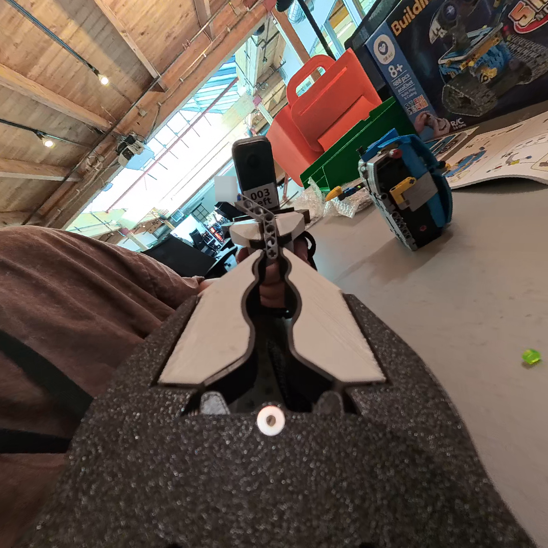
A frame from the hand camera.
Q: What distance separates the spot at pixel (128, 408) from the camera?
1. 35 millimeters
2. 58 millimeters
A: 2. 58 millimeters
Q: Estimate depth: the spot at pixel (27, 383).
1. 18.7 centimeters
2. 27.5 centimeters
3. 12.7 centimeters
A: 1. 18.7 centimeters
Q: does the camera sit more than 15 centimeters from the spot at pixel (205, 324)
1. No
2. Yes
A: 1. No
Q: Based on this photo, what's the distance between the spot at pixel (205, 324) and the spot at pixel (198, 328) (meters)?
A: 0.003 meters
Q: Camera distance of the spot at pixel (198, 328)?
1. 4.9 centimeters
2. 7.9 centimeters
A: 2. 7.9 centimeters
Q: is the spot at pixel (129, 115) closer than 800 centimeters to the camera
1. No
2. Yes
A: 2. Yes
